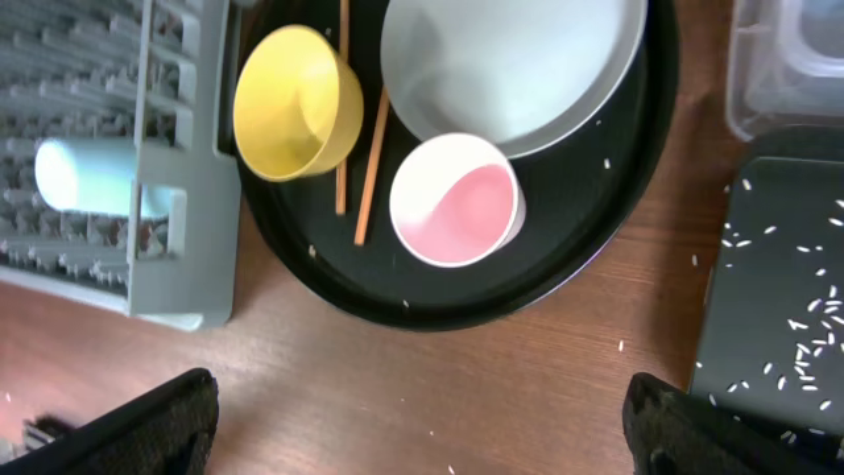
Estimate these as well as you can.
Compute the up-down displacement of the small yellow bowl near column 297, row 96 from the gripper's pointing axis in the gripper frame. Answer in mm.
The small yellow bowl is 25 millimetres up.
how far is the hand from the pink cup at the finger tips
Answer in mm.
196 millimetres away.
how far do I still have to push forward to be even with the large round black tray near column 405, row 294
Answer in mm.
That'd be 227 millimetres.
Along the line the hand is pointing, how far ahead of the fingertips does the small yellow bowl lie? Answer in mm.
Estimated 336 millimetres.
Which way is the large round black tray from the gripper, left or right?
Going by the photo, left.
Is the small yellow bowl left or right of the robot hand?
Looks like left.
